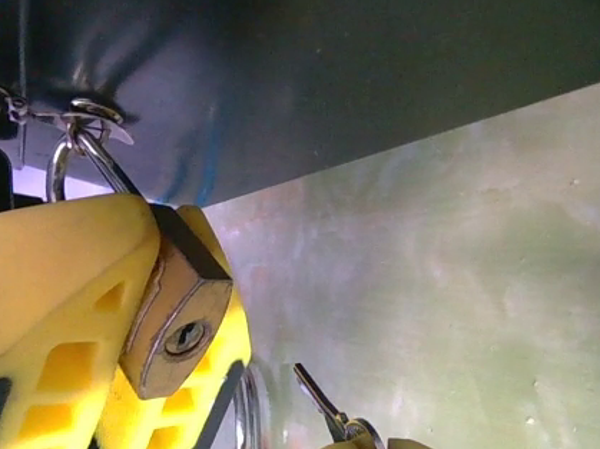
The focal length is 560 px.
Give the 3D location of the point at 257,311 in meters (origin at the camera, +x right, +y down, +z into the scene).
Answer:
(-0.020, 0.042, 0.274)

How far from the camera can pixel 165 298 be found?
103mm

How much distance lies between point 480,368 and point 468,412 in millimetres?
12

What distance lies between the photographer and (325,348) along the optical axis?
209 mm

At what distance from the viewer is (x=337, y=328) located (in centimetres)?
20.2

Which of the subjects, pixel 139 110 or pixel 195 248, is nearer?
pixel 195 248

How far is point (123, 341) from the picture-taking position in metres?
0.107

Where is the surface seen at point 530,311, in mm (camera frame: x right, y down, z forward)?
(52, 20, 121)

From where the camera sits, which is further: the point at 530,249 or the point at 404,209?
the point at 404,209

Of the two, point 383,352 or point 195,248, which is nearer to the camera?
point 195,248

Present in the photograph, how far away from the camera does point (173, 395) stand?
124mm

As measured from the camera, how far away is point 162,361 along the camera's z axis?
4.16 inches

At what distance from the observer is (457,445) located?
5.49 inches

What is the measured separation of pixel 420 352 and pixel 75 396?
0.302ft

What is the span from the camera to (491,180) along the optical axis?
0.447ft

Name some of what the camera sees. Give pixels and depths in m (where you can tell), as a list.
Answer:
- key (320,398)
- keyhole (189,336): 0.106 m
- tin (325,29)

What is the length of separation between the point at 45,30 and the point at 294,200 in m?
0.148

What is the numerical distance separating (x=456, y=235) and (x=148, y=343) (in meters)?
0.084
